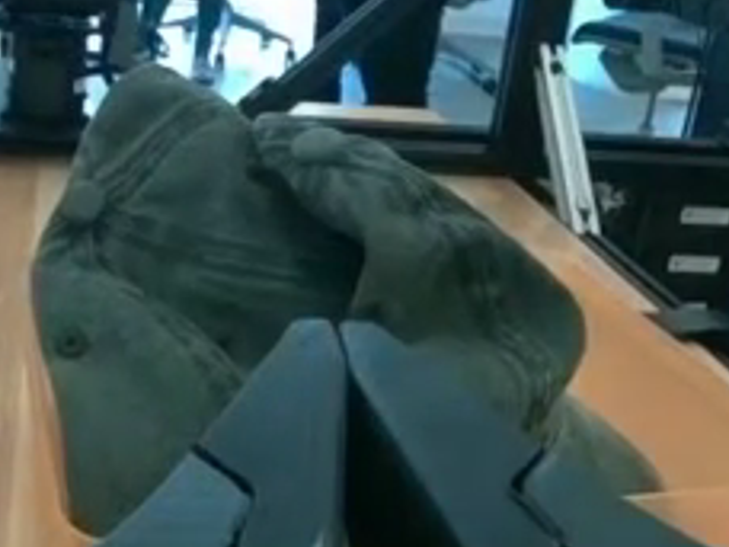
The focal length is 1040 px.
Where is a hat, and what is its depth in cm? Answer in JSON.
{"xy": [241, 225], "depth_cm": 35.8}
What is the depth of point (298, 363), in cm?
9.1
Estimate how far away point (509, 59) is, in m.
0.81
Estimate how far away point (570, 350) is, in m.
0.31
